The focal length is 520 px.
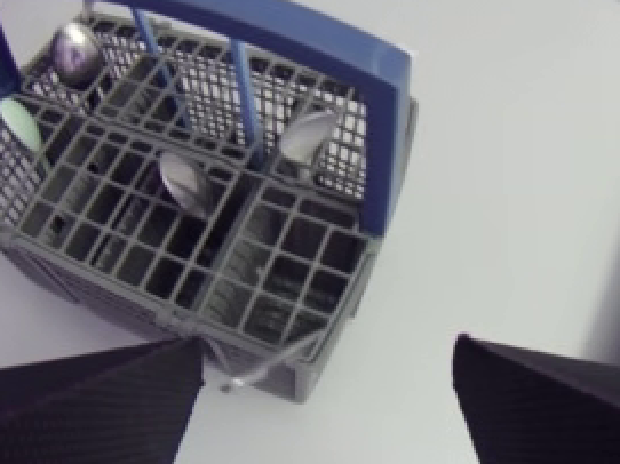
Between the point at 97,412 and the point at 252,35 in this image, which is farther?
the point at 252,35

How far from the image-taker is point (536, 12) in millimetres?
481

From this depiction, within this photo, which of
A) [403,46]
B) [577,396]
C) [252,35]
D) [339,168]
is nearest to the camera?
[577,396]

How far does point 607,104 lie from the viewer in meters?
0.425

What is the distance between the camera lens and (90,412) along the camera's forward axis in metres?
0.067

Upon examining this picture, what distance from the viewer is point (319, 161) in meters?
0.236

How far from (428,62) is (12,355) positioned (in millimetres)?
407

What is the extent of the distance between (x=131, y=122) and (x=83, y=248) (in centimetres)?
6.8

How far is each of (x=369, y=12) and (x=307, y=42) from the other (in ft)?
1.177

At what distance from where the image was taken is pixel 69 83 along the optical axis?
251mm

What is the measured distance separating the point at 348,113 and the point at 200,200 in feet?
0.285

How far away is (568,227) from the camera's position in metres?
0.361

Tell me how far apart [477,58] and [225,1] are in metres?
0.355

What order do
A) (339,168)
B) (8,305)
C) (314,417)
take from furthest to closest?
(8,305), (314,417), (339,168)

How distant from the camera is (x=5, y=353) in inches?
12.00

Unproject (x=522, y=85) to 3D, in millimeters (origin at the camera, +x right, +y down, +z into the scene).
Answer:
(191, -131, 428)

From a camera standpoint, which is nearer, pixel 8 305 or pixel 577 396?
pixel 577 396

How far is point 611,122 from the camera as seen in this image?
1.357 feet

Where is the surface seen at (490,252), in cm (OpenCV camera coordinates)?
(12.7, 1.5, 35.1)

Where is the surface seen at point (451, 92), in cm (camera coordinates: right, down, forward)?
(12.0, -11.8, 41.9)

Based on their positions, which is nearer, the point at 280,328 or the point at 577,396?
the point at 577,396

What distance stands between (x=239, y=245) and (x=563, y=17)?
1.542ft

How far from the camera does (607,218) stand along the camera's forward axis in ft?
1.200
